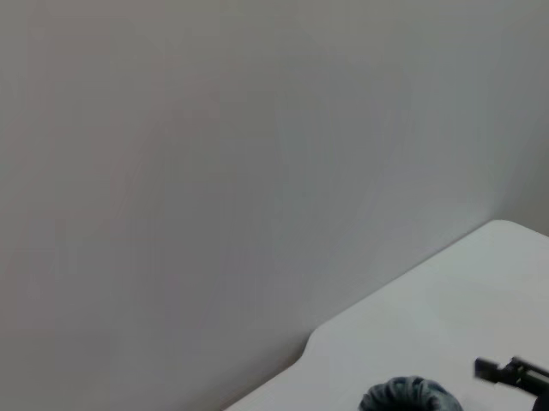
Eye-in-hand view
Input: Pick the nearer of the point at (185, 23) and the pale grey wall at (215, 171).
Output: The point at (185, 23)
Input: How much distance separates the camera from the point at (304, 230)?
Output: Approx. 50.3 cm
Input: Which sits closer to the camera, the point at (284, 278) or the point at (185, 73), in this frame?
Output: The point at (185, 73)
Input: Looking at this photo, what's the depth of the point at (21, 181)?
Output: Approx. 31.8 cm
